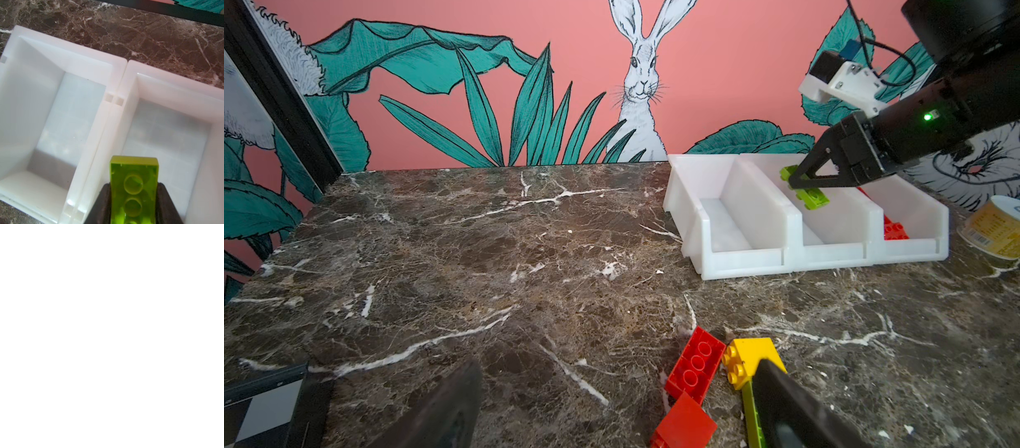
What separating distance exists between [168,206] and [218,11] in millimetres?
266

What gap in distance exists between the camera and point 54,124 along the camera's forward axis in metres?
0.214

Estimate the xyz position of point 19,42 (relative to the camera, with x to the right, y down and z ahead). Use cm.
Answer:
(-9.3, -6.6, 15.4)

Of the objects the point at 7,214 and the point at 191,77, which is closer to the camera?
the point at 191,77

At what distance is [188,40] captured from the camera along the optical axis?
0.180m

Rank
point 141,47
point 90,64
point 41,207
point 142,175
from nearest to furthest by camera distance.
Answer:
point 142,175 → point 90,64 → point 41,207 → point 141,47

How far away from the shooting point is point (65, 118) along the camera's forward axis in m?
0.211

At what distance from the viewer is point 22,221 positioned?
208 mm

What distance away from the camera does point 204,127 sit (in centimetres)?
16.0

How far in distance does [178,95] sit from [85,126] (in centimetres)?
13.3

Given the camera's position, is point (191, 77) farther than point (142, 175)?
Yes

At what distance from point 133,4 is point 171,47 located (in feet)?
0.334

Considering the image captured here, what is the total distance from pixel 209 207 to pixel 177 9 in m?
0.256

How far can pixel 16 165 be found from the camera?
0.656ft

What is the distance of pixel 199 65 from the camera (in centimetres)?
17.2

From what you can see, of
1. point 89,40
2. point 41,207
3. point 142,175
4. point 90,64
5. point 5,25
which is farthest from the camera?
point 5,25

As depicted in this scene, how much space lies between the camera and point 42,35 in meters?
0.146

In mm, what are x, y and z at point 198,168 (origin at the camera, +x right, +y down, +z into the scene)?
(109, 66, 157)

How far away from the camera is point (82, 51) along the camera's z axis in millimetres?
131

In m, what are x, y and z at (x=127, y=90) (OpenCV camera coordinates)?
(0.014, -0.017, 0.115)

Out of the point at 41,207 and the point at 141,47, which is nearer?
the point at 41,207

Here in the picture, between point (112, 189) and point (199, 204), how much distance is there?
120 mm

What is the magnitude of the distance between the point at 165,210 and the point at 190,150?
0.121 metres
